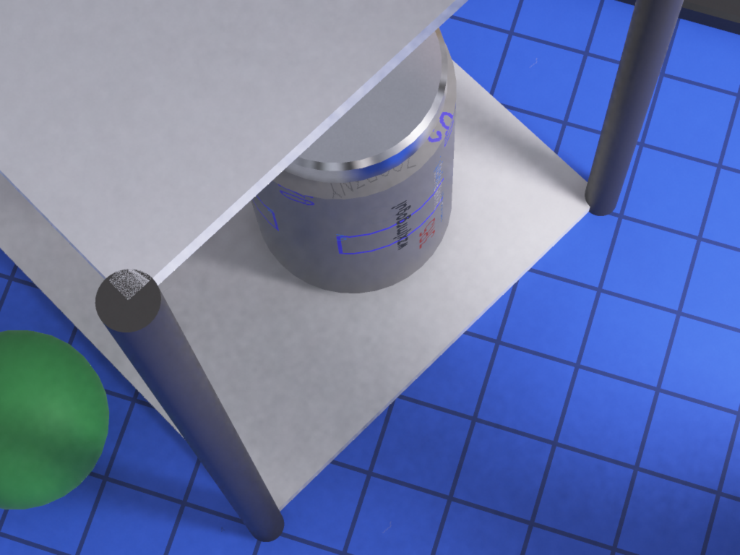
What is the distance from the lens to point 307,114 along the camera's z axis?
1.151 feet

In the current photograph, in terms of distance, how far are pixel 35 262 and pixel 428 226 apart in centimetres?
16.4

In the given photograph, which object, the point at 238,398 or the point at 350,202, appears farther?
the point at 238,398

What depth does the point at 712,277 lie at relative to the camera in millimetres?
657

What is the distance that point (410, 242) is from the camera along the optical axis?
61.0cm

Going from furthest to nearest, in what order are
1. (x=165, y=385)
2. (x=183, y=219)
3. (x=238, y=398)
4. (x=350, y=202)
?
(x=238, y=398) > (x=350, y=202) > (x=165, y=385) > (x=183, y=219)

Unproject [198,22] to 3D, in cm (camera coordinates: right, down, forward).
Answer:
(-3.7, -5.5, 35.8)

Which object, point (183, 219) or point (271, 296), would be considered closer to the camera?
point (183, 219)

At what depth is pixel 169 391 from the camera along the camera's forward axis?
389mm

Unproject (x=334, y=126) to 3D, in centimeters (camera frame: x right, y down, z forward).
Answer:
(-1.1, -4.8, 52.9)

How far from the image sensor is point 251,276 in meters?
0.657

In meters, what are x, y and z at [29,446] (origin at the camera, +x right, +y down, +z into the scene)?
(-0.120, 0.060, 0.584)

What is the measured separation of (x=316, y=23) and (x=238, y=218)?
0.312 metres

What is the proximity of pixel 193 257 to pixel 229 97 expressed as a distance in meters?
0.312

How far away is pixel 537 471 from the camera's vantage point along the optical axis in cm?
63.6

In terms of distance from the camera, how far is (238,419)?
640mm

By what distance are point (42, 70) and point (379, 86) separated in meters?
0.192

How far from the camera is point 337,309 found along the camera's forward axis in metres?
0.652

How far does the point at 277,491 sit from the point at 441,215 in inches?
4.82

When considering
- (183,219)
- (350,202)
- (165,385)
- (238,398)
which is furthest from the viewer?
(238,398)

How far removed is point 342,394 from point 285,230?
8.1 centimetres

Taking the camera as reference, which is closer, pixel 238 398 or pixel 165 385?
pixel 165 385

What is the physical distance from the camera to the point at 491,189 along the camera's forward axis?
26.15 inches
